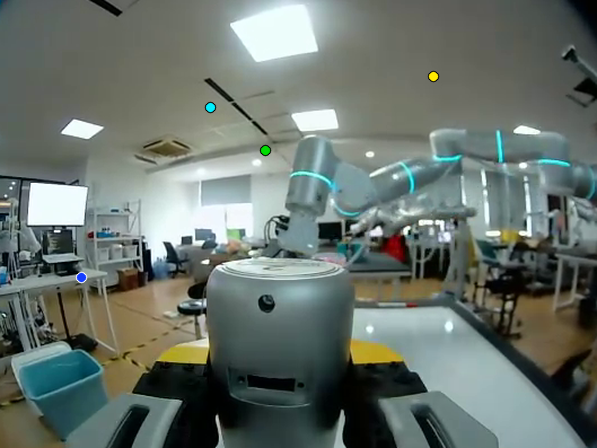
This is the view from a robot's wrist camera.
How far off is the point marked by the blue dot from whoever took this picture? I'd estimate 1.15 metres.
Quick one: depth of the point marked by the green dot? 4.25 metres, roughly.
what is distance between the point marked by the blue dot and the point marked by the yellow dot 3.69 metres or so.
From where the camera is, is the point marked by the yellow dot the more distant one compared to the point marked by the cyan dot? no
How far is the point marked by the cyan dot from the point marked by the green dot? Close to 1.67 metres.
